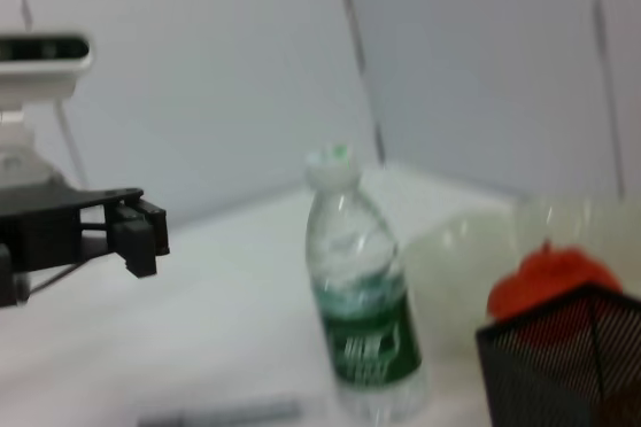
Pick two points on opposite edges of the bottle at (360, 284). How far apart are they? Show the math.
Real size ~ 5.9 cm
Opposite edges: (312, 295), (404, 275)
Size in the image = sqrt((404 - 312)**2 + (295 - 275)**2) = 94 px
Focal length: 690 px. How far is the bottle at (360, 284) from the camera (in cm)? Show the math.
Distance from the camera = focal length * real size / size in the image = 690 * 5.9 / 94 = 43.3 cm
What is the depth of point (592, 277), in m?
0.447
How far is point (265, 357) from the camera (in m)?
0.547
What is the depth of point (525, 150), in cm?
73.2
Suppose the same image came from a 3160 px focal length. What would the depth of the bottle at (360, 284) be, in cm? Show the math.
Distance from the camera = focal length * real size / size in the image = 3160 * 5.9 / 94 = 198.3 cm
